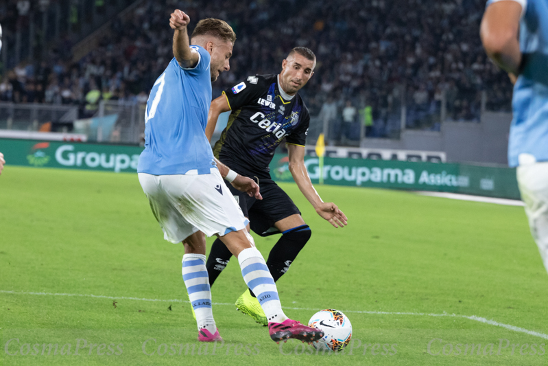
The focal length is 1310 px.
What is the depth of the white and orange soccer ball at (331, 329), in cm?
888.3
